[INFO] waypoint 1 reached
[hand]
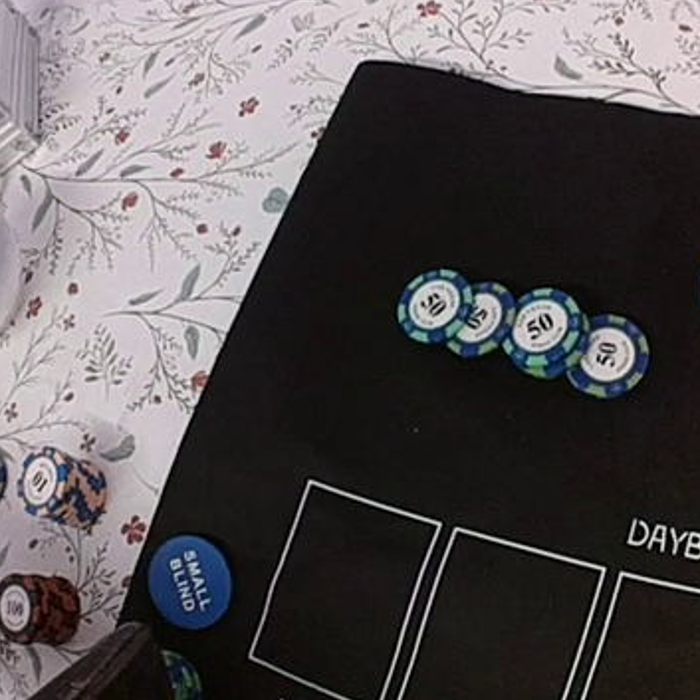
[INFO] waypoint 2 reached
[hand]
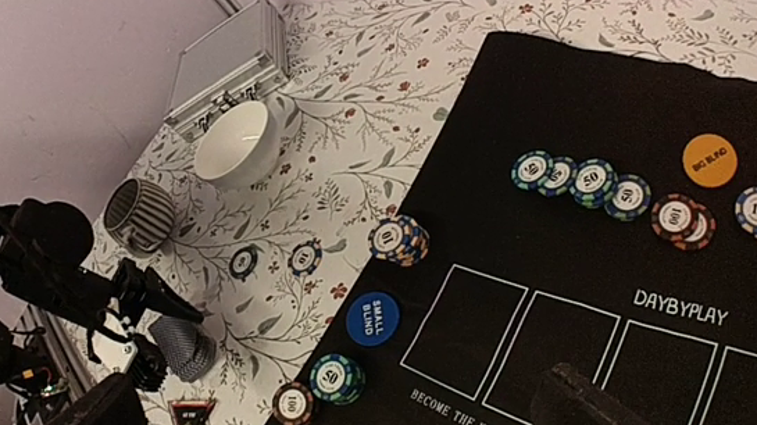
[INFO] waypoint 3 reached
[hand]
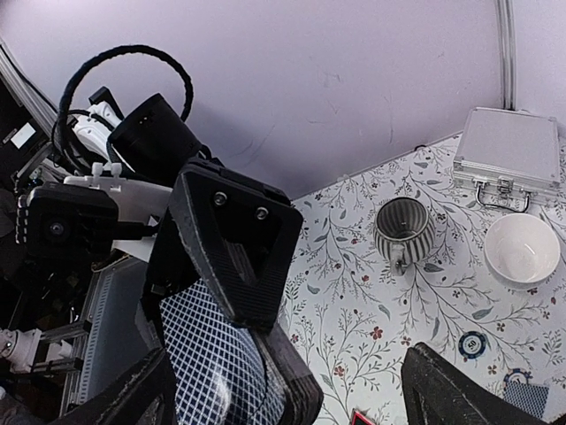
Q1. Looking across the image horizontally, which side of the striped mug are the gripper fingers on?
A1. Left.

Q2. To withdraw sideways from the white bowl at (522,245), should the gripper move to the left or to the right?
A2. Left.

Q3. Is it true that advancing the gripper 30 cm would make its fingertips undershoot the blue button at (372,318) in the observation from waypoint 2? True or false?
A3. False.

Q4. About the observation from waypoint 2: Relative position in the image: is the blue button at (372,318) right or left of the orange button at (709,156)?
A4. Left.

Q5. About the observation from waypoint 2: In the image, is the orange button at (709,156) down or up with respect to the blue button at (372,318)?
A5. Up.

